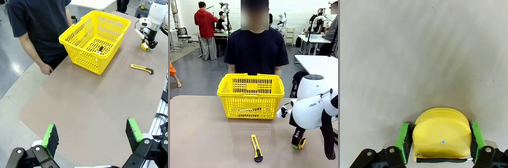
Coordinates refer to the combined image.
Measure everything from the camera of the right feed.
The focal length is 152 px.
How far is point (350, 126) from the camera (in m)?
0.158
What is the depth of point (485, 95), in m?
0.143
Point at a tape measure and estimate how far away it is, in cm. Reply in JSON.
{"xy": [442, 134], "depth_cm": 12.1}
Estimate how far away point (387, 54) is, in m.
0.131
